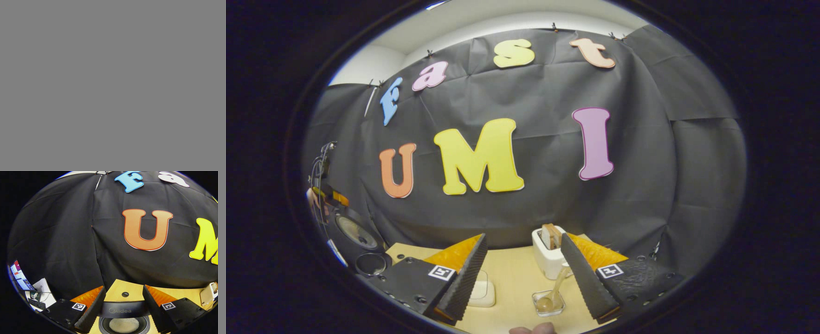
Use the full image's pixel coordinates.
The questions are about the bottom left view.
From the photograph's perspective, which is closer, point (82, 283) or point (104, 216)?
point (104, 216)

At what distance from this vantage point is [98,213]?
1.772 ft

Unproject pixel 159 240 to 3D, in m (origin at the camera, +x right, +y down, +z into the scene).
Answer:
(0.280, -0.081, 0.361)

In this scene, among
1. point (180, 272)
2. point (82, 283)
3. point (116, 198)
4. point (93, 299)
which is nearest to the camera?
point (93, 299)

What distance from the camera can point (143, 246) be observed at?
16.94 inches

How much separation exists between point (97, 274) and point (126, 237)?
49.5 cm

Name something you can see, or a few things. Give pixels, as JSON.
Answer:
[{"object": "dark rice cooker", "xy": [121, 310]}, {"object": "white chopstick holder", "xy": [209, 293]}, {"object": "monitor", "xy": [19, 277]}]

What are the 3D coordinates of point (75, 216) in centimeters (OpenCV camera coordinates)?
(-28.1, -31.2, 50.3)

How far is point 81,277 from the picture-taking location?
2.225ft

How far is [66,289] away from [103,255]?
0.602 meters

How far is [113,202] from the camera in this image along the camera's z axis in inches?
18.39

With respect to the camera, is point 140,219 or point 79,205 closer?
point 140,219

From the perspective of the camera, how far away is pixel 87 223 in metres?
0.573

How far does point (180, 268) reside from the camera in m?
0.298

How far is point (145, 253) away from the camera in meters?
0.429

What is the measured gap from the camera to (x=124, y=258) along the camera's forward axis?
0.529 metres

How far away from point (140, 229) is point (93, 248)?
16.51 inches

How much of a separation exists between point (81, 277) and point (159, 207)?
0.888 meters
